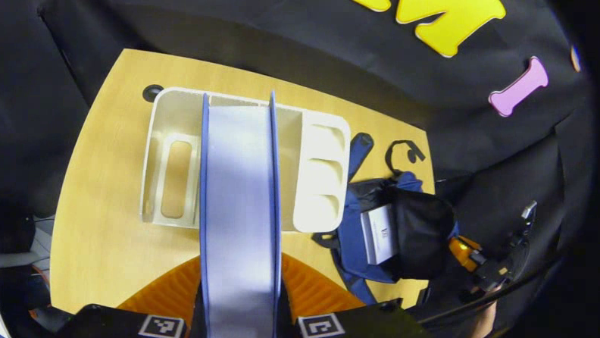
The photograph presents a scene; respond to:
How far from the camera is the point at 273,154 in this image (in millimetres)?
121

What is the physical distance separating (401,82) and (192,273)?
26.90 inches

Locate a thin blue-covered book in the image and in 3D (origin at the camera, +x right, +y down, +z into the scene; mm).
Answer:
(241, 220), at (-27, 28, 110)

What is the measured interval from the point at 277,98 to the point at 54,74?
0.681 meters

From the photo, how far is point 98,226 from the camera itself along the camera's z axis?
0.322m

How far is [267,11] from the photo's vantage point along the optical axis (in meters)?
0.393

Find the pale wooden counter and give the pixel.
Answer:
[102, 235]

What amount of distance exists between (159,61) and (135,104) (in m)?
0.166

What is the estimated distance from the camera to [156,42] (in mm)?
447

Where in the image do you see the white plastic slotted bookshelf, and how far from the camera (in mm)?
(322, 170), 407 mm

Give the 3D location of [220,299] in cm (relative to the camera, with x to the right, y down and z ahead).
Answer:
(-3.4, 7.4, 9.8)

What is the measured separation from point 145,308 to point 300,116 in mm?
371

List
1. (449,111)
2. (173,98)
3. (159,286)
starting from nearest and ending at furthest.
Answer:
(159,286), (173,98), (449,111)

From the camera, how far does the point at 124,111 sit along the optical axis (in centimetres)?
40.8

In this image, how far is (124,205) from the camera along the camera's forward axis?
1.192 ft

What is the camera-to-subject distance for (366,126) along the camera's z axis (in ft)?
2.361

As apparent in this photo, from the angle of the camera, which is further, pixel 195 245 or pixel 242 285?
pixel 195 245

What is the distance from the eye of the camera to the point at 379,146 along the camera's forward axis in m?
0.718

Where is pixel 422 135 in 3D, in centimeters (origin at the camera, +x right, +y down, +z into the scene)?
(49.4, -13.8, 86.1)

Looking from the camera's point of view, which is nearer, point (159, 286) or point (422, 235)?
point (159, 286)
